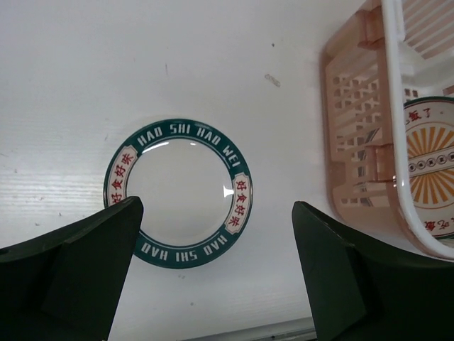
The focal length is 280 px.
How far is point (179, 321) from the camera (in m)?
0.371
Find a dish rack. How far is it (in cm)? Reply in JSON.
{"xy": [388, 58], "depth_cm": 33.2}
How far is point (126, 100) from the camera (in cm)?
38.1
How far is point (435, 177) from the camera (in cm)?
38.4
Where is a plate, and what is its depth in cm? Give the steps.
Location: (188, 173)
Edges: (141, 128), (220, 255)
Size in the image = √((220 - 141)² + (255 - 128)²) = 150 px
Physical size ≈ 19.9 cm
Depth = focal length × physical size / size in the image = 280 × 19.9 / 150 = 37.1 cm
